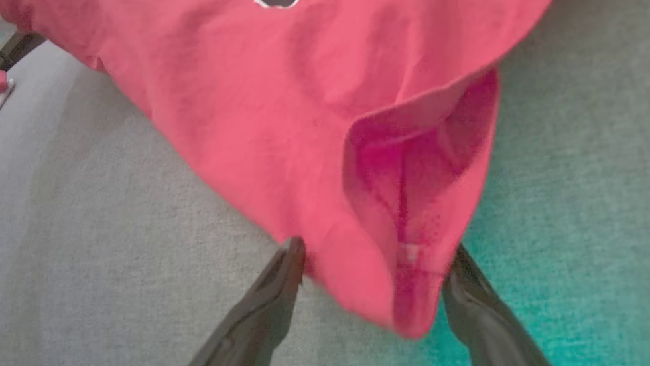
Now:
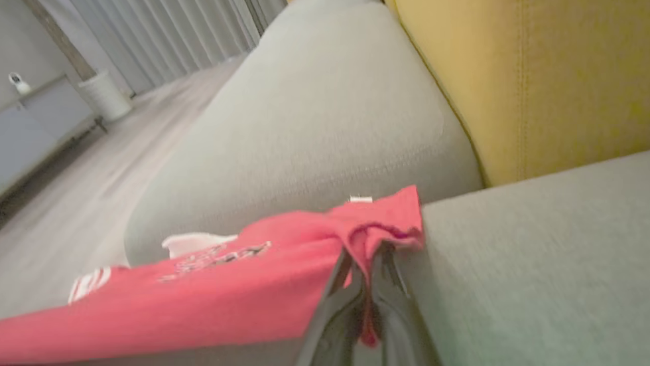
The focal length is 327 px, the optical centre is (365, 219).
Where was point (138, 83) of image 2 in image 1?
out of view
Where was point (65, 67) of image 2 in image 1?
out of view
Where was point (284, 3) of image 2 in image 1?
out of view
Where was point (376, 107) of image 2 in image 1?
out of view
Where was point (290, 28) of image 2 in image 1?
out of view
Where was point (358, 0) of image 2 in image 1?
out of view
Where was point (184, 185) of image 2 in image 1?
out of view
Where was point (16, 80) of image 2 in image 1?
out of view
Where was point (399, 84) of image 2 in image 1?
out of view
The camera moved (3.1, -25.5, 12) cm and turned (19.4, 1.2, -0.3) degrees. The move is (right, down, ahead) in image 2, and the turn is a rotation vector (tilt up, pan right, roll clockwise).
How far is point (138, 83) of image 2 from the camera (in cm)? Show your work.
Same point in image 1: out of view, so can't triangulate
Estimated depth ≈ 335.4 cm
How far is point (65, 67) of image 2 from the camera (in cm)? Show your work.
Same point in image 1: out of view, so can't triangulate
Estimated depth ≈ 266.1 cm
